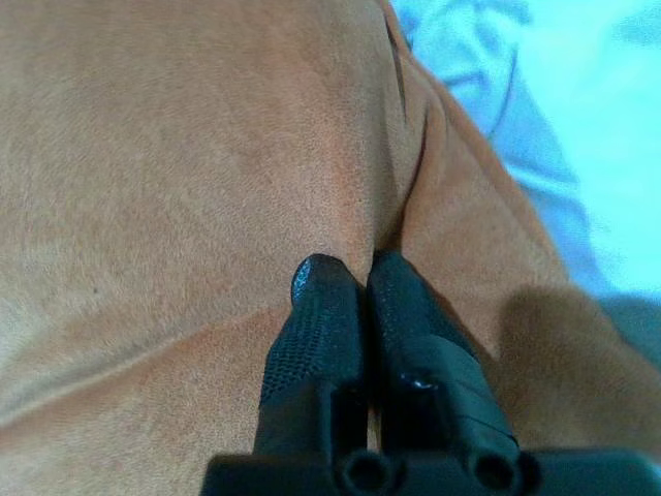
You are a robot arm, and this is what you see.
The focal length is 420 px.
Let me know the depth of point x=248, y=192.
=> Around 10 centimeters.
Please report the distance between the lens and point x=338, y=154.
=> Around 10 centimeters.
At what distance from the camera does point x=572, y=313 appear?
=> Around 10 centimeters.
I need to know: is point x=57, y=475 nearer the camera than point x=348, y=43 is? Reply YES or NO.
=> NO.
Guess how far point x=415, y=273 is from the lens.
=> Around 9 centimeters.
Point x=116, y=126 — depth?
=> Around 10 centimeters.
How far is point x=572, y=313 from point x=57, y=475?
=> Around 15 centimeters.
